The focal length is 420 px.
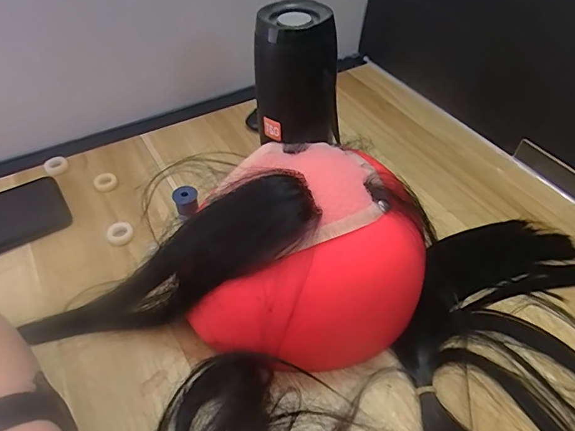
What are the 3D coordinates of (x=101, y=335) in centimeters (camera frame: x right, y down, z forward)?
(-14.8, 9.5, 33.7)

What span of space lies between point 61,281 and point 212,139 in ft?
0.75

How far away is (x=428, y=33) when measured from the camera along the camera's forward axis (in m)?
0.64

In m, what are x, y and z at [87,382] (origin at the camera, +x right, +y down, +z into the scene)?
(-0.149, 0.124, 0.315)

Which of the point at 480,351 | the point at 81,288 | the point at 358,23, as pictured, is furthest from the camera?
the point at 358,23

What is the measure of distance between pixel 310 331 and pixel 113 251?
215mm

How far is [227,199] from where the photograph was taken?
0.28 metres

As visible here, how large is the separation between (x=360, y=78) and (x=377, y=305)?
0.42 meters

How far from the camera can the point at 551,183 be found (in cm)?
46.5

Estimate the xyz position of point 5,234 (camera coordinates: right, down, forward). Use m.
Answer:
(-0.271, 0.018, 0.406)

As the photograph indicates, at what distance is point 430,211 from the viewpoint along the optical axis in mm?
429

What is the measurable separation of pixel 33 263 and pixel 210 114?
0.884ft

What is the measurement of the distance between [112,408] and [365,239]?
217 mm

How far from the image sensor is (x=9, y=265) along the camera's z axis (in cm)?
38.2

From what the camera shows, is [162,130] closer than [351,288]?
No

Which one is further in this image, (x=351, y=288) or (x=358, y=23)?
(x=358, y=23)

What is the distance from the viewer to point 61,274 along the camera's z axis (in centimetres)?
37.8

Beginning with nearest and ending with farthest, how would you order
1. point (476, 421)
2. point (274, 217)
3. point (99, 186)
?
point (274, 217)
point (476, 421)
point (99, 186)

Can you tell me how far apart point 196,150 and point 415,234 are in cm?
29.2

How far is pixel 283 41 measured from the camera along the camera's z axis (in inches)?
12.78

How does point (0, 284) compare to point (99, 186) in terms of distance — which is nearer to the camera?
point (0, 284)

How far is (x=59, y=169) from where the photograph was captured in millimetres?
467

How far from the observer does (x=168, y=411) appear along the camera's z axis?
0.956ft
